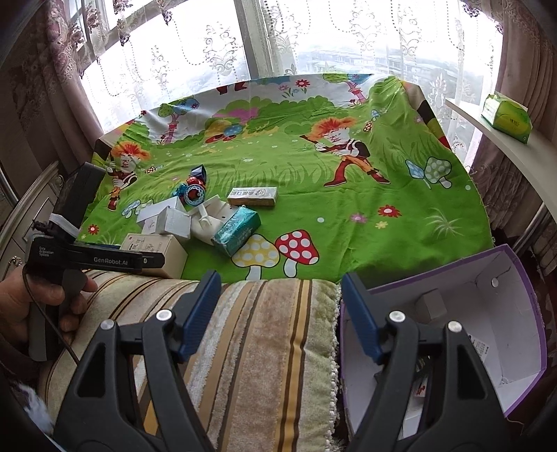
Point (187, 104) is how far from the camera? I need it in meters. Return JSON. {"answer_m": 0.625}
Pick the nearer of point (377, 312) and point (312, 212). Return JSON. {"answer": "point (377, 312)"}
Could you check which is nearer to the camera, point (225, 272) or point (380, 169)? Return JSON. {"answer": "point (225, 272)"}
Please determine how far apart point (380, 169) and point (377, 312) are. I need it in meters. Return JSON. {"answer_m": 0.353}
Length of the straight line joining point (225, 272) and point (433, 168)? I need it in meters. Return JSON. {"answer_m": 0.386}
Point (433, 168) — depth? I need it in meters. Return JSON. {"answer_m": 0.310}
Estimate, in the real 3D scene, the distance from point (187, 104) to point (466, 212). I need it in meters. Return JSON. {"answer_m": 0.825}
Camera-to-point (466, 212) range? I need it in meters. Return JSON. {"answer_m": 0.249}
